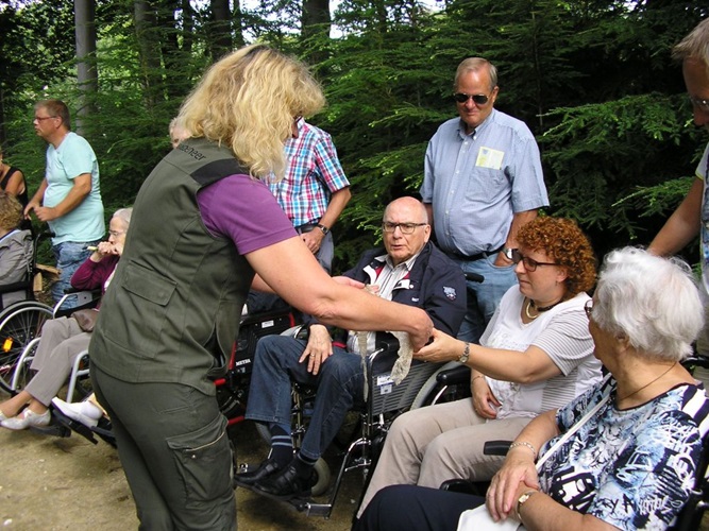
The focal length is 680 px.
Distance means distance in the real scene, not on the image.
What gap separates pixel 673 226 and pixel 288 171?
2138 mm

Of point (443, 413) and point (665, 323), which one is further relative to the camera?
point (443, 413)

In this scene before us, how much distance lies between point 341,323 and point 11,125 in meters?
9.03

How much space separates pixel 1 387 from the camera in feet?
15.3

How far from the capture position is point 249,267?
186 cm

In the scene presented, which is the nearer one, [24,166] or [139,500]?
[139,500]

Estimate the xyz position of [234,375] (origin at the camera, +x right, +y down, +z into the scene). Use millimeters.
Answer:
(-629, 576, 3568)

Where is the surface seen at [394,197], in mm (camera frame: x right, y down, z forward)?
(289, -491, 4875)

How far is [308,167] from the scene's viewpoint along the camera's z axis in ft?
13.0

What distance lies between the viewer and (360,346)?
2934 mm

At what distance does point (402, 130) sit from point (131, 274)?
11.0ft

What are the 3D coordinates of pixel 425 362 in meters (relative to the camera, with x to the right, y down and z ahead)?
(0.31, 0.42, 2.94)

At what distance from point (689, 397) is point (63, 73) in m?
10.7

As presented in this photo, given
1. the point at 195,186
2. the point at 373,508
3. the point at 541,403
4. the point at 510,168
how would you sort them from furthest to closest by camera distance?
the point at 510,168
the point at 541,403
the point at 373,508
the point at 195,186

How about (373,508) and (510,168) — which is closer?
(373,508)

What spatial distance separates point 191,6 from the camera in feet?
28.8

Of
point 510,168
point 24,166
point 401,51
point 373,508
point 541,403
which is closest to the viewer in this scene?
point 373,508

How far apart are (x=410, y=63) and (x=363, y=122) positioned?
65 centimetres

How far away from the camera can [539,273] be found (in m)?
2.63

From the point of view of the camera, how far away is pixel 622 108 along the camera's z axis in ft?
11.3

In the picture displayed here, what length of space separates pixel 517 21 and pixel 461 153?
3.61 ft

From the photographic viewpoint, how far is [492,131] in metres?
3.54

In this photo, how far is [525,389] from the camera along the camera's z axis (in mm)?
2590
